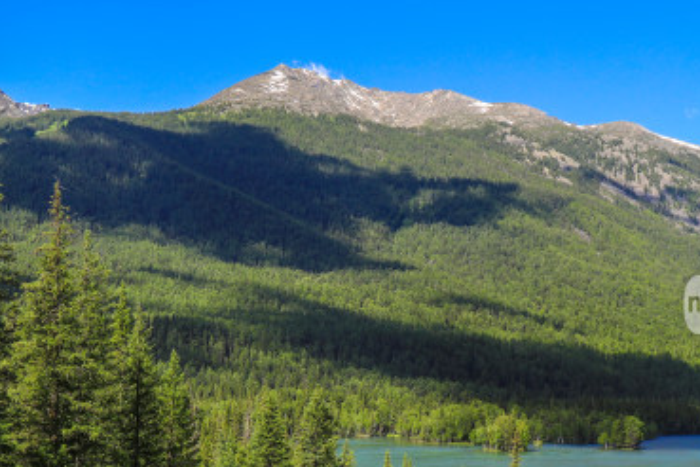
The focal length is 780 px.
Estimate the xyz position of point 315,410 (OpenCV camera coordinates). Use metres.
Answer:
(-3.21, 16.74, 71.60)

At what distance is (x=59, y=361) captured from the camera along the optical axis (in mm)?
34860

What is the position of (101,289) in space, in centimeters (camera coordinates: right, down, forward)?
(-1353, 317, 4224)

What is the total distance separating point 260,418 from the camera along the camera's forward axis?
71.0 meters

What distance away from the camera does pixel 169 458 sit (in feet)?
171

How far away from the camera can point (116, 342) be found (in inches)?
1650

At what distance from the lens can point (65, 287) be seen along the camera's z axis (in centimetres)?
3623

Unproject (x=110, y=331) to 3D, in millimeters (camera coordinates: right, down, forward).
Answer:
(-13493, 5628, 43577)

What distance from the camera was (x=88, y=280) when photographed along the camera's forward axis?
40.9m

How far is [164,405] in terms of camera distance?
51428 millimetres

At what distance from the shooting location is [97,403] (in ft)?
120

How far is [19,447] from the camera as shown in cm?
3345
